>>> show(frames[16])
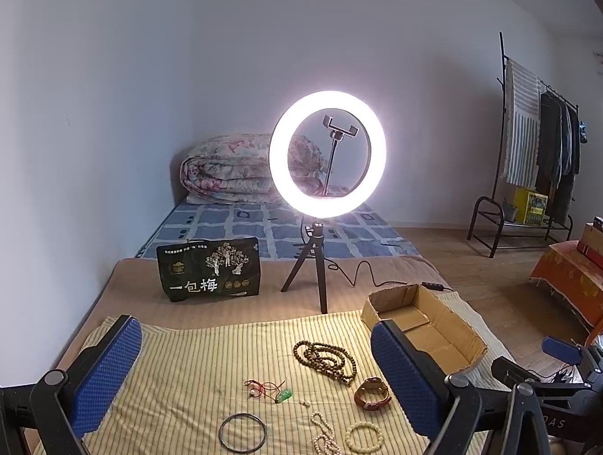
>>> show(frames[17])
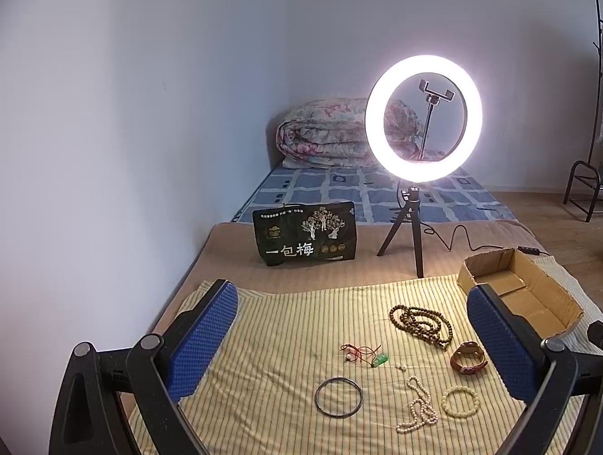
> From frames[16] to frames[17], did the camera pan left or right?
Left.
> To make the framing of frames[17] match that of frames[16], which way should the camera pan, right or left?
Right.
